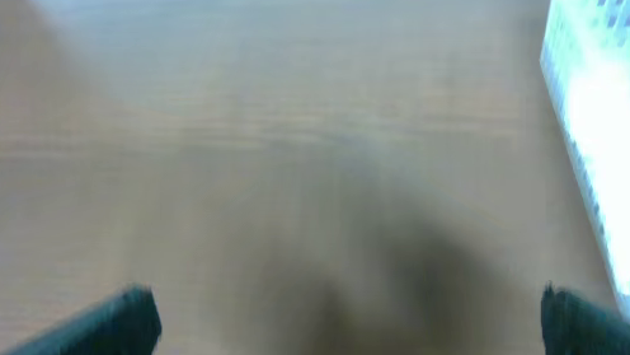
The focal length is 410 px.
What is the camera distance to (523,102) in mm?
328

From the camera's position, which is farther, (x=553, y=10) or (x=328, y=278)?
(x=553, y=10)

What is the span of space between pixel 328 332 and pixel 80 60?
1.400 ft

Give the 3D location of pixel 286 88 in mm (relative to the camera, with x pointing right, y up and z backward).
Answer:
(-26, 84, -389)

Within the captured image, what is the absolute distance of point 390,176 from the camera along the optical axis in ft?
1.00

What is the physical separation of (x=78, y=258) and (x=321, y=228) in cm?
17.6

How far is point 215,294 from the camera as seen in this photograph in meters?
0.27

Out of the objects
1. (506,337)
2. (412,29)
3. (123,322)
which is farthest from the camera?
(412,29)

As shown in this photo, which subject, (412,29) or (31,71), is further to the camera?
(31,71)

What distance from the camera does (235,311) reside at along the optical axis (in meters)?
0.26

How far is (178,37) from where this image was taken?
47.9 centimetres

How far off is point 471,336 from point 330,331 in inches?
3.14

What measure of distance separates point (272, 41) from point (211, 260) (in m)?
0.26

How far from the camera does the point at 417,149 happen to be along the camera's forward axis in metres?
0.32

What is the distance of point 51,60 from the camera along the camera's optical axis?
492 millimetres

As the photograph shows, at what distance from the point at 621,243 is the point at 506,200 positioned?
0.07m

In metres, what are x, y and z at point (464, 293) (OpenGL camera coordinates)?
(0.089, -0.069, -0.242)

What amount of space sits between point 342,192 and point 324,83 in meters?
0.13

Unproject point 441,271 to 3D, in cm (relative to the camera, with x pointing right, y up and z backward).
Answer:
(7.9, -5.8, -25.2)

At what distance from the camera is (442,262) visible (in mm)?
256

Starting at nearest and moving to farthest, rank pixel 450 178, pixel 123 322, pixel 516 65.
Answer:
pixel 123 322, pixel 450 178, pixel 516 65

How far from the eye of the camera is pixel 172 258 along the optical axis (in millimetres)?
293

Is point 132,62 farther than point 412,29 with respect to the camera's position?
Yes
